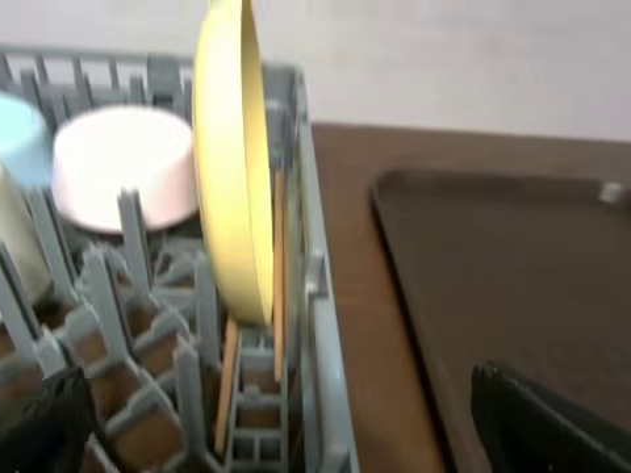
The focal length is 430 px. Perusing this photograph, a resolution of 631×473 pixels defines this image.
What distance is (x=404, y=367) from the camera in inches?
11.01

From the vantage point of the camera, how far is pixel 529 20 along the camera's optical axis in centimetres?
54.6

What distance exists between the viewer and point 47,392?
0.243 feet

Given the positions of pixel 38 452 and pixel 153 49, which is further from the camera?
pixel 153 49

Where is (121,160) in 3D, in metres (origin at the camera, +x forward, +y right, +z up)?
(0.271, -0.128, 0.050)

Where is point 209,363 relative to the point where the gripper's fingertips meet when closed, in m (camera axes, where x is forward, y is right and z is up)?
(0.147, -0.052, -0.039)

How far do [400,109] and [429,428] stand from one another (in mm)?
461

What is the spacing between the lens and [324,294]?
187mm

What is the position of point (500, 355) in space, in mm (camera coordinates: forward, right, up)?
(297, 123, -80)

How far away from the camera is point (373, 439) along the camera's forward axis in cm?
23.7

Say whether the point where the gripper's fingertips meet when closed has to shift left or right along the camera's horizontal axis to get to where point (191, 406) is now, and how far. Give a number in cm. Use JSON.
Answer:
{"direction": "left", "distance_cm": 4.4}

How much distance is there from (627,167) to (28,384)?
0.683 m

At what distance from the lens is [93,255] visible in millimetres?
195

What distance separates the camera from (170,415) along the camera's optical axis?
22.1 cm

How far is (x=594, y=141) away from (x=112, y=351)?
0.690 meters

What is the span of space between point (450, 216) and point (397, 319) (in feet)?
0.535

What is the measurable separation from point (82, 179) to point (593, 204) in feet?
1.649

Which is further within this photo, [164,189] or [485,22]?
[485,22]

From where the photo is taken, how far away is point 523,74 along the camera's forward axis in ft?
1.930

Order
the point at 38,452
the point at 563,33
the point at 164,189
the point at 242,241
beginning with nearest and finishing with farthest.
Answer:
the point at 38,452 → the point at 242,241 → the point at 164,189 → the point at 563,33

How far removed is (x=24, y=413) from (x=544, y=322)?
34.0cm

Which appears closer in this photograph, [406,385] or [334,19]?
[406,385]

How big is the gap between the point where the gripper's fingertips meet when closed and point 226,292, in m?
0.105

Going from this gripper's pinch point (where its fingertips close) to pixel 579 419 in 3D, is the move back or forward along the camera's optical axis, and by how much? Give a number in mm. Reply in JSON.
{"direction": "back", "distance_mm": 22}

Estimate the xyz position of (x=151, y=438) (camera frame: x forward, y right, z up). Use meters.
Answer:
(0.216, -0.086, -0.106)

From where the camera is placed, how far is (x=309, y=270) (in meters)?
0.200

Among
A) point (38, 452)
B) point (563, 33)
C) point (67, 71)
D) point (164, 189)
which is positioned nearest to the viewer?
point (38, 452)
